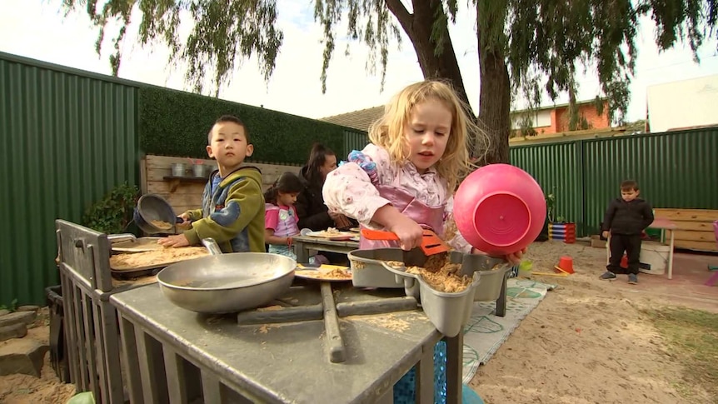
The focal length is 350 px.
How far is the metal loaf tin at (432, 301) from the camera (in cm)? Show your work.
Opposite edges: (393, 273), (479, 273)
Physical span ≈ 16.7 cm
Span in pixels = 479 − 393 = 86 px
Distance from the camera = focal length × physical span / span in pixels = 350 × 16.7 / 86 = 68.0 cm
